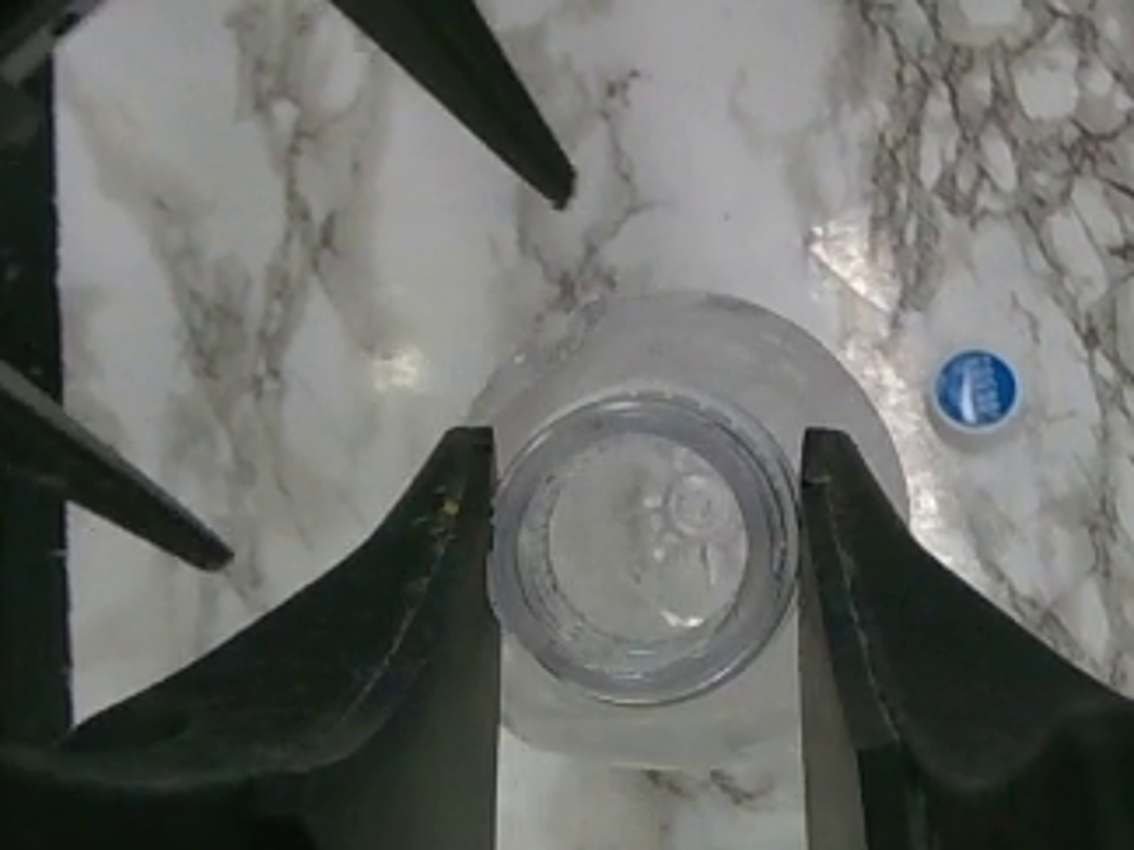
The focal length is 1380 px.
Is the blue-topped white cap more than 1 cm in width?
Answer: yes
